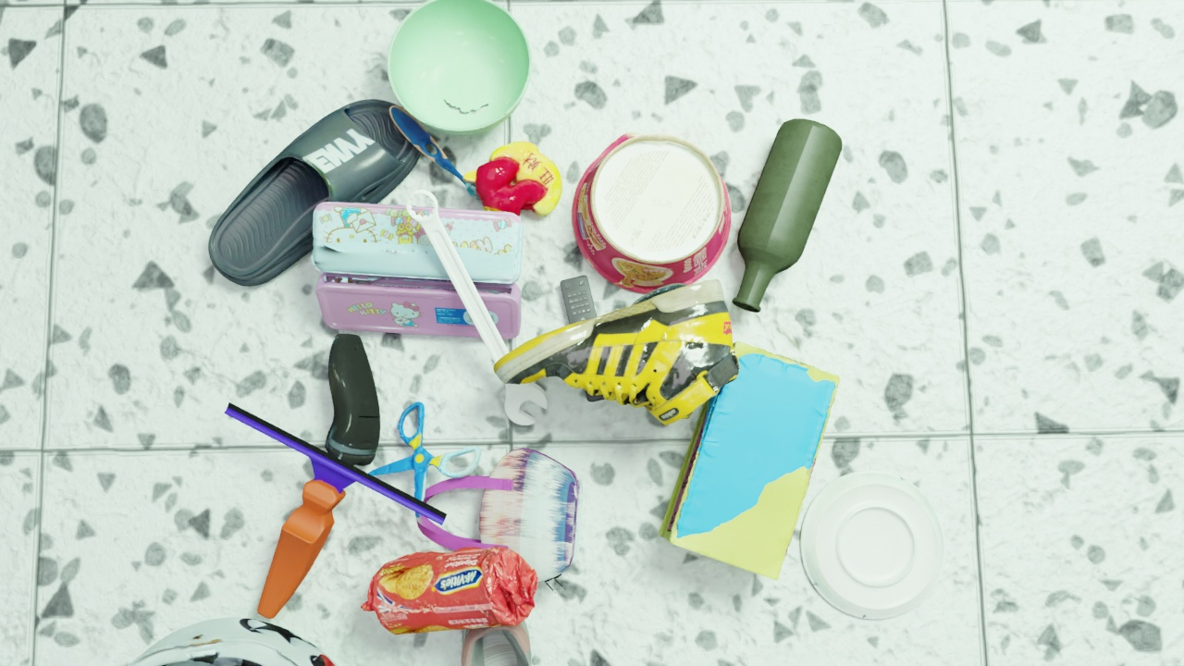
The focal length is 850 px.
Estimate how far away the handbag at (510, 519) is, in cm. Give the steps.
Edges: (417, 521), (576, 521)
Physical size across the line of sight ≈ 16.5 cm
Size in pixels = 576 − 417 = 159 px
Distance from the camera = focal length × physical size ÷ size in pixels = 850 × 16.5 ÷ 159 = 88.2 cm
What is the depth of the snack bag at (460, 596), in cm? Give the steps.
Edges: (367, 596), (538, 583)
Physical size across the line of sight ≈ 16.9 cm
Size in pixels = √((538 − 367)² + (596 − 583)²) = 171 px
Distance from the camera = focal length × physical size ÷ size in pixels = 850 × 16.9 ÷ 171 = 84.0 cm
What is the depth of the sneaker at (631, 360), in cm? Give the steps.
Edges: (495, 374), (723, 292)
Physical size across the line of sight ≈ 23.7 cm
Size in pixels = √((723 − 495)² + (374 − 292)²) = 242 px
Distance from the camera = focal length × physical size ÷ size in pixels = 850 × 23.7 ÷ 242 = 83.2 cm
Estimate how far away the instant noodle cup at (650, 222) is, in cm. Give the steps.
Edges: (571, 213), (731, 213)
Physical size across the line of sight ≈ 17.0 cm
Size in pixels = 731 − 571 = 160 px
Distance from the camera = focal length × physical size ÷ size in pixels = 850 × 17.0 ÷ 160 = 90.3 cm
